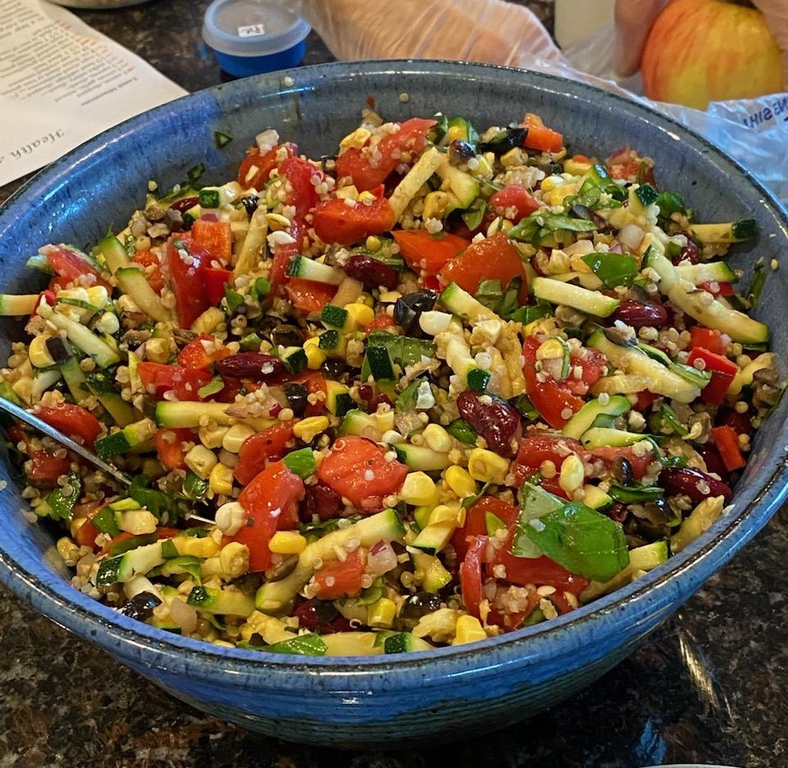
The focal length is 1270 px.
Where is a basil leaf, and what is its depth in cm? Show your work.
Location: (580, 541)
Opposite edges: (530, 520), (629, 561)
Apparent size = sqrt((629 - 530)^2 + (561 - 520)^2) = 107 px
True size ≈ 2.6 cm
Distance = focal length * true size / apparent size = 1270 * 2.6 / 107 = 30.9 cm
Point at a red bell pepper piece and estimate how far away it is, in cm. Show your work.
Location: (728, 447)
Opposite edges: (719, 427), (738, 468)
Apparent size = sqrt((738 - 719)^2 + (468 - 427)^2) = 45 px
True size ≈ 1.3 cm
Distance = focal length * true size / apparent size = 1270 * 1.3 / 45 = 36.7 cm
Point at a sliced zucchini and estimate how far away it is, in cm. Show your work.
Location: (326, 553)
Opposite edges: (255, 604), (395, 512)
Apparent size = sqrt((395 - 255)^2 + (604 - 512)^2) = 168 px
True size ≈ 4.3 cm
Distance = focal length * true size / apparent size = 1270 * 4.3 / 168 = 32.5 cm
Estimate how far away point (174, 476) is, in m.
0.36
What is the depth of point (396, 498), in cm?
33.5
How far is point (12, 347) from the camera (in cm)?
38.8
